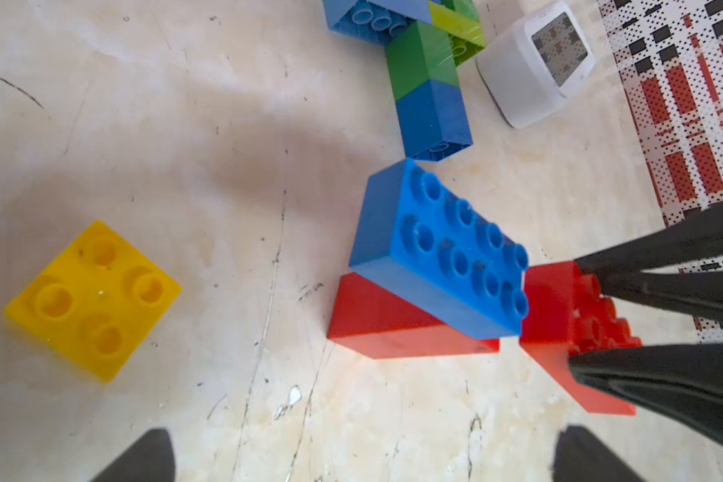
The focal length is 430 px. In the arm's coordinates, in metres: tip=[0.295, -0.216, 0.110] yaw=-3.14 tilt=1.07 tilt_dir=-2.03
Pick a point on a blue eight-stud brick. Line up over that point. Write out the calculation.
Blue eight-stud brick: at (441, 253)
Where the gripper would land: (199, 440)
Gap right in the picture: about 0.029 m
Gap up in the picture: about 0.049 m
Picture right, in the arm's axes = (cos(yaw), sin(yaw)) = (cos(-3.14), sin(-3.14)) = (-1.000, -0.002)
Picture up, in the arm's axes = (-sin(yaw), cos(yaw)) = (0.002, -1.000)
Move = gap right * picture right + gap up * picture up = 0.029 * (-1.000, -0.002) + 0.049 * (0.002, -1.000) = (-0.029, -0.049) m
Goal = tip + move = (0.295, -0.216) + (-0.029, -0.049) = (0.266, -0.265) m
Length of the move = sqrt((-0.029)^2 + (-0.049)^2) = 0.057 m
Lined up before moving (within 0.02 m)? 0.057 >= 0.02, so no
